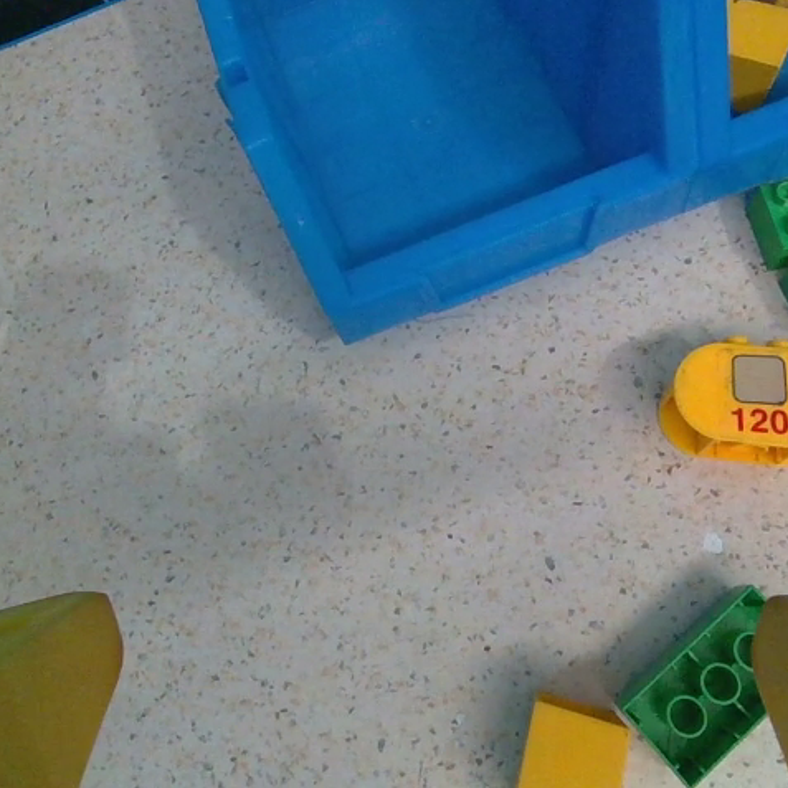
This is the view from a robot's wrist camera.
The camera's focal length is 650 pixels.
Operator: If the yellow brick near column 572, row 750 and the green brick near column 696, row 684 exchange spots in this image, where does the yellow brick near column 572, row 750 sit relative to the green brick near column 696, row 684, left or right?
A: left
B: right
Robot: B
Operator: If the gripper closed right now aiming at the yellow brick near column 572, row 750, on which side of the yellow brick near column 572, row 750, from the camera's view, would the gripper close, right or left?
A: left
B: right
Robot: A
